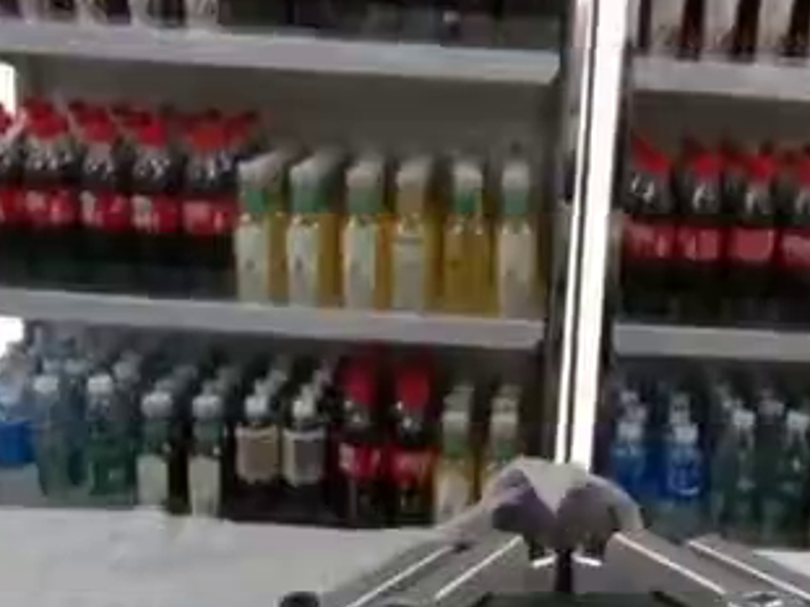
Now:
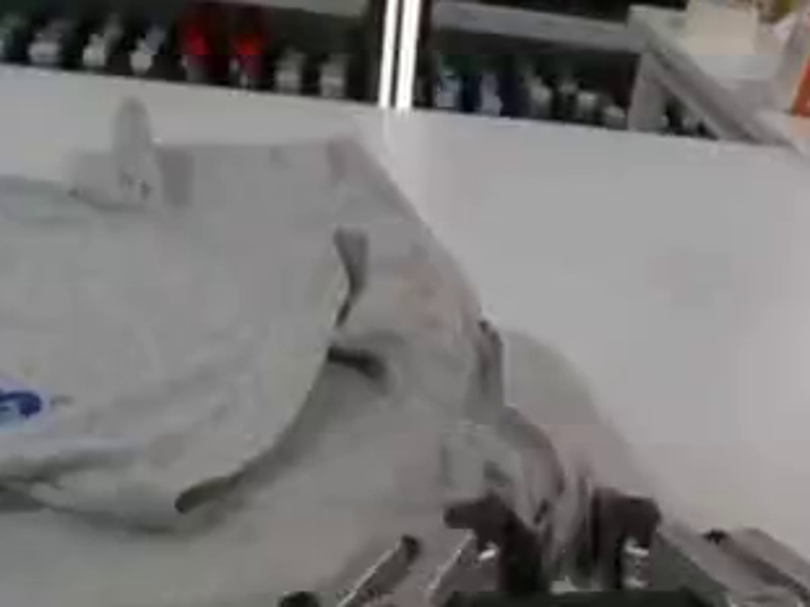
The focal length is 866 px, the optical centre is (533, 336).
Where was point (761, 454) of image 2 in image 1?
out of view
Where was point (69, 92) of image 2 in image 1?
[135, 567]
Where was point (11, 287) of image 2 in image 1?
out of view
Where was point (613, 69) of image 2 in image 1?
out of view
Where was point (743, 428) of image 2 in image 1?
out of view
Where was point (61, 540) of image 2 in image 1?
out of view
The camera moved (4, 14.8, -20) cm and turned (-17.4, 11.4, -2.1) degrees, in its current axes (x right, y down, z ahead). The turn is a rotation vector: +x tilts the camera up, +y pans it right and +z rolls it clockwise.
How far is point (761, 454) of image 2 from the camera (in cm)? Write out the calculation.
Same point in image 1: out of view, so can't triangulate
Depth ~ 38.0 cm
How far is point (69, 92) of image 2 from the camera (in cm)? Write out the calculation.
Same point in image 1: (135, 567)
Lens distortion: small
With the camera's turn undone = (135, 567) rotated by (17.4, -11.4, 2.1) degrees = (-85, 290)
Shift in y = 290 - 92 = 198 px
Pixels from centre = 290 - 336 = -46 px
Depth = (focal length * move down - pixels from centre * move ahead) / shift = (866 * 14.8 - (-46) * (-20)) / 198 = (12816.8 - 920) / 198 = 11896.8 / 198 = 60.1 cm
